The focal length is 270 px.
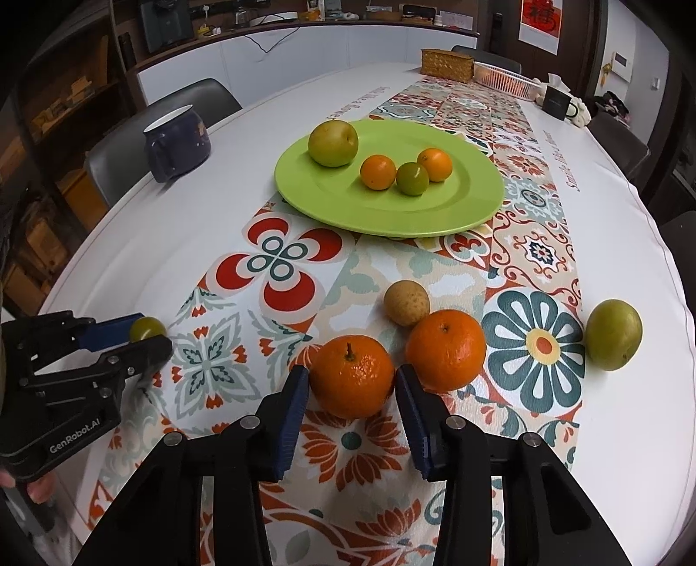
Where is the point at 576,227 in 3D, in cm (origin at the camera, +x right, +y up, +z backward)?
(24.4, 7.8, -20.8)

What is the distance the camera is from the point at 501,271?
0.177 m

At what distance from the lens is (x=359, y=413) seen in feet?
0.367

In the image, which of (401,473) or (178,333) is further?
(178,333)

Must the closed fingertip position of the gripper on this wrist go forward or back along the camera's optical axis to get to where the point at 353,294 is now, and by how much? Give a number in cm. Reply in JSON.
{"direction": "forward", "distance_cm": 4.2}

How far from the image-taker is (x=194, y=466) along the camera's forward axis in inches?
2.42

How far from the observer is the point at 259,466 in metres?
0.064

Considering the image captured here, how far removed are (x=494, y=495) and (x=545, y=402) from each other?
0.211ft

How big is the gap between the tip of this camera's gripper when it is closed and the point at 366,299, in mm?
55

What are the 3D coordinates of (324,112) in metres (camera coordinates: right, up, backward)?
(-0.045, 0.311, -0.365)

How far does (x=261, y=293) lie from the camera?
174 mm

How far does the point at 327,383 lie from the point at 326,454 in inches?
1.73

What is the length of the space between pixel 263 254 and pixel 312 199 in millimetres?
58

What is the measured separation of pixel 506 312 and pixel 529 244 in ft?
0.269

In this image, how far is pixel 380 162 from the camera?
0.662 feet

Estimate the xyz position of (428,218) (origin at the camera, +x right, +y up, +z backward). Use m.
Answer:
(0.056, 0.059, -0.185)

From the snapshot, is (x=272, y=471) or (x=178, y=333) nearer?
(x=272, y=471)

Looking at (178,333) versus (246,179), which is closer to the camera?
(178,333)

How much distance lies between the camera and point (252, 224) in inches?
8.39

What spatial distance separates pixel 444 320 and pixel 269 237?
0.148 metres

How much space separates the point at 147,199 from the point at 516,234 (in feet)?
1.420

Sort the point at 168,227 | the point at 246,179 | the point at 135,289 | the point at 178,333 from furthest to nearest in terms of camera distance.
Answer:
the point at 246,179 > the point at 168,227 > the point at 135,289 > the point at 178,333

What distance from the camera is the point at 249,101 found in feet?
2.496

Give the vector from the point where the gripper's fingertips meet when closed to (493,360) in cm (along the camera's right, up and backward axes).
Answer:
(8.4, 0.0, -1.3)

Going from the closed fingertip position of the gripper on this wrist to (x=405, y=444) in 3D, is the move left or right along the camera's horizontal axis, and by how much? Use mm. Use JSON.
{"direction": "right", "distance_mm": 26}

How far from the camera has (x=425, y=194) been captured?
216 mm

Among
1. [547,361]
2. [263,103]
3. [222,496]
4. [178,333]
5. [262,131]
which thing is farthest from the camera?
[263,103]
